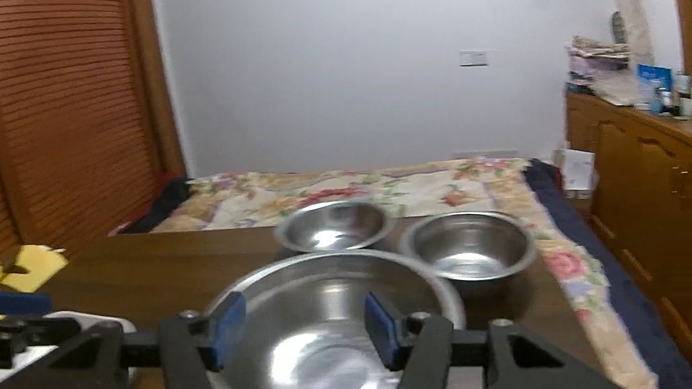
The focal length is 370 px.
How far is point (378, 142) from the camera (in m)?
2.151
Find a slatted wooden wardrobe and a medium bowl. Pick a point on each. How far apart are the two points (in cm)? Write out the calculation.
Slatted wooden wardrobe: pixel (29, 83), depth ~ 81.0 cm
Medium bowl: pixel (334, 225), depth ~ 45.0 cm
Offset in the image plane ~ 92.9 cm
Depth offset = 81.0 - 45.0 = 36.0 cm
Distance = sqrt(offset in the image plane**2 + depth offset**2) = sqrt(92.9**2 + 36.0**2) = 99.6 cm
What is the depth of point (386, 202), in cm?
120.4
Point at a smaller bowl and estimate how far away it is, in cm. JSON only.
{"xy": [470, 245], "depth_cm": 35.7}
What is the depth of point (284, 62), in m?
2.084
